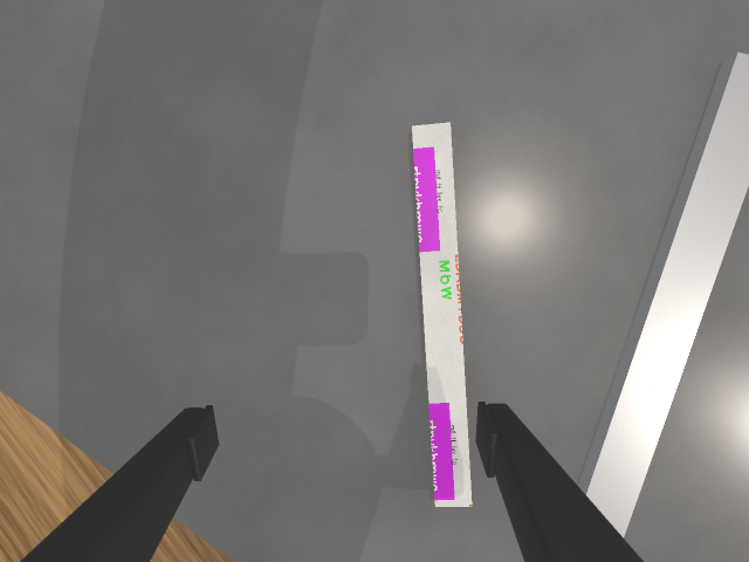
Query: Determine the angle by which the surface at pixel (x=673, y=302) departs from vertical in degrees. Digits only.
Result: 90
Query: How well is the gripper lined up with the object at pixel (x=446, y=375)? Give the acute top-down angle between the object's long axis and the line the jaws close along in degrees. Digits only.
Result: 87
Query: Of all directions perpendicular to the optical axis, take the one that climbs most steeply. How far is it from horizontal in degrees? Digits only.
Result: 7
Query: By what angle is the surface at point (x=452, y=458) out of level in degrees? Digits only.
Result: 0
